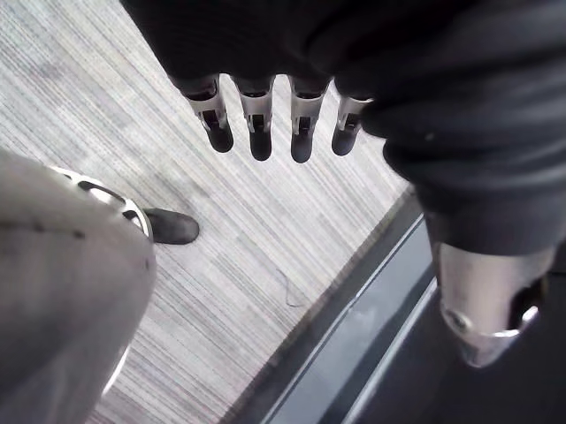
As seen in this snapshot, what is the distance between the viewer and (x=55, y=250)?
0.428ft

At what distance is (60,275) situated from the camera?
0.418 ft

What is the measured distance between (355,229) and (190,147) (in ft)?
1.51

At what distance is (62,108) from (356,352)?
754 mm

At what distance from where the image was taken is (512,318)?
0.07 meters

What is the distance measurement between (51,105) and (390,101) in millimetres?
665

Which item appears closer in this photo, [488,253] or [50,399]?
[488,253]

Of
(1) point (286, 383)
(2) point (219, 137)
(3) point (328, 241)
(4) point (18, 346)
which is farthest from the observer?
(3) point (328, 241)

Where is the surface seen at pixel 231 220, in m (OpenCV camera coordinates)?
(-0.136, 0.001, 0.610)

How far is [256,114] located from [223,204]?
1.566 feet

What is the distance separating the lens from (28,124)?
0.48 m

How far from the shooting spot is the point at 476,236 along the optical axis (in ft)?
0.21

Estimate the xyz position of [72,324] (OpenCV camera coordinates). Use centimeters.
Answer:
(-10.5, 5.0, 12.9)

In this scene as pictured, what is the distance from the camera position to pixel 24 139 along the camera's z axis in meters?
0.48

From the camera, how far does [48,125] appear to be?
1.618ft

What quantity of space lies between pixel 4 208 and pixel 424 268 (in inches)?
28.18

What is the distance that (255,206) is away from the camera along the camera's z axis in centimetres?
63.2

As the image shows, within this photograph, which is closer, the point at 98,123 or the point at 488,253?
the point at 488,253

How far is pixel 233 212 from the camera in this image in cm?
61.2

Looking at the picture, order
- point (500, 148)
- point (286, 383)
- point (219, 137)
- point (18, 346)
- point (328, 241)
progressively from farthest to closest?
1. point (328, 241)
2. point (286, 383)
3. point (219, 137)
4. point (18, 346)
5. point (500, 148)

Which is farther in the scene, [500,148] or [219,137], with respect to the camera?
[219,137]

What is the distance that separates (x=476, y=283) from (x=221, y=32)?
9.7 cm

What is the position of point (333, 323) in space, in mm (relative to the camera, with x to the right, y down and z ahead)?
(90, 218, 562)
